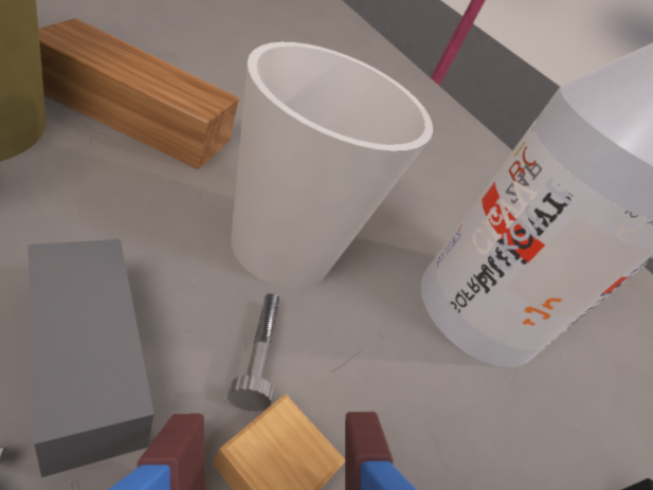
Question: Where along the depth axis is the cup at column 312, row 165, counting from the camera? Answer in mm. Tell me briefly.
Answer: I'd estimate 142 mm.

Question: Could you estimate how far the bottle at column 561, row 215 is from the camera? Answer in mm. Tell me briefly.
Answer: Roughly 156 mm.

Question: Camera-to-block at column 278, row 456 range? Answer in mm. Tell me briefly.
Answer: It's about 130 mm away.

